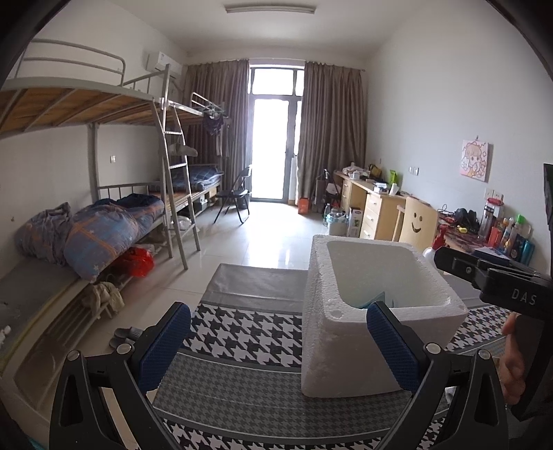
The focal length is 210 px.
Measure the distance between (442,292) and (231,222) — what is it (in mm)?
2855

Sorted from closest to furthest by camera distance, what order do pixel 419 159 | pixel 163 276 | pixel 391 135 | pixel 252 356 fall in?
pixel 252 356
pixel 163 276
pixel 419 159
pixel 391 135

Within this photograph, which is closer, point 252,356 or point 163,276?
point 252,356

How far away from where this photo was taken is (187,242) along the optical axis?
7.381 ft

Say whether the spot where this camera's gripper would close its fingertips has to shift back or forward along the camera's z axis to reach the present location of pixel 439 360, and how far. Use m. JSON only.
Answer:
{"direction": "back", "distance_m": 0.078}

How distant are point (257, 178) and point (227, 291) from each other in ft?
11.79

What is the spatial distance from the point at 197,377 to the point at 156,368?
234 mm

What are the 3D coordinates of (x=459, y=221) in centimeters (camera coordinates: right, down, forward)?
(122.4, -13.5, 105.0)

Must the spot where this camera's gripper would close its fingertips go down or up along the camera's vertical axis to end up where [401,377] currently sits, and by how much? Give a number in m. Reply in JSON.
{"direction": "down", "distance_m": 0.022}

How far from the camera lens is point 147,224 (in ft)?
4.54

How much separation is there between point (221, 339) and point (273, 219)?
2.85 metres

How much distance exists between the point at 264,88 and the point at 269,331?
13.171ft

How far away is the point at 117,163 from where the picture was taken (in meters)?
1.93

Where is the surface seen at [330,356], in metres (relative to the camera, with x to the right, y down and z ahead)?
(0.050, 0.109, 0.177)

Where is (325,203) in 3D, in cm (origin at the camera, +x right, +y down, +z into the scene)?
(73.3, -58.7, 320.6)

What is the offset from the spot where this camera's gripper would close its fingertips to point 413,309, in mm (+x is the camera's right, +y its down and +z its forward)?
(129, 30, 35)

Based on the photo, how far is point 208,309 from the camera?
14.80 inches

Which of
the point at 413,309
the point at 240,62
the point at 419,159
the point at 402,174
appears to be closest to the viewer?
the point at 413,309

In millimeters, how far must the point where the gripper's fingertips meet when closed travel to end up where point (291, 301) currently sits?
299

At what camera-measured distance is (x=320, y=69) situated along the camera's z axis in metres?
2.78

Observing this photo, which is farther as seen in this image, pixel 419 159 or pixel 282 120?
pixel 282 120

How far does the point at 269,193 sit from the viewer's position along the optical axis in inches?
153.61

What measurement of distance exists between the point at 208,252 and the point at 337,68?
3.70 meters

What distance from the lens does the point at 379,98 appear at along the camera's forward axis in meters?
2.51

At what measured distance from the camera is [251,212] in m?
3.35

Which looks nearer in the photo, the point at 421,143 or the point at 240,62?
the point at 421,143

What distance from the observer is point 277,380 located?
25.2 centimetres
